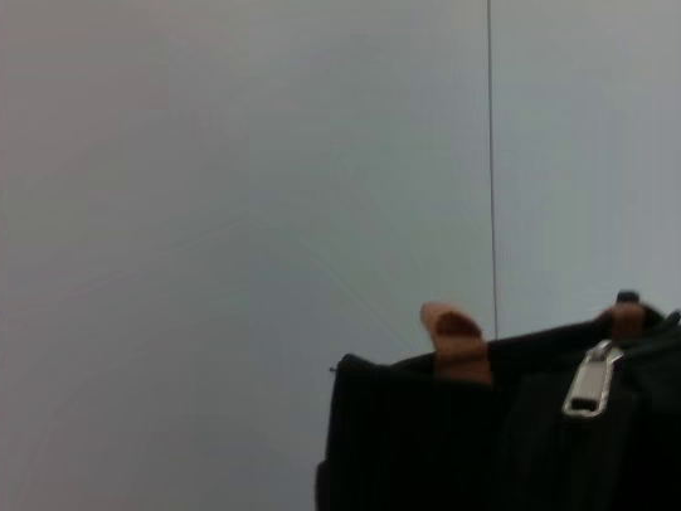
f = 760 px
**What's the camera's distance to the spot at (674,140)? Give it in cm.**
I'd estimate 84.0 centimetres.

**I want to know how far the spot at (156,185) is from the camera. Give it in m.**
It's roughly 0.443 metres from the lens.

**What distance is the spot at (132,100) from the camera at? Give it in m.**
I'd say 0.435 metres.

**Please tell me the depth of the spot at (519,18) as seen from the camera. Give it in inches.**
Maybe 26.0 inches.

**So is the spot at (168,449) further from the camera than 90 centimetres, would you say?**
Nope

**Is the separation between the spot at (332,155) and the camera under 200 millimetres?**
Nope

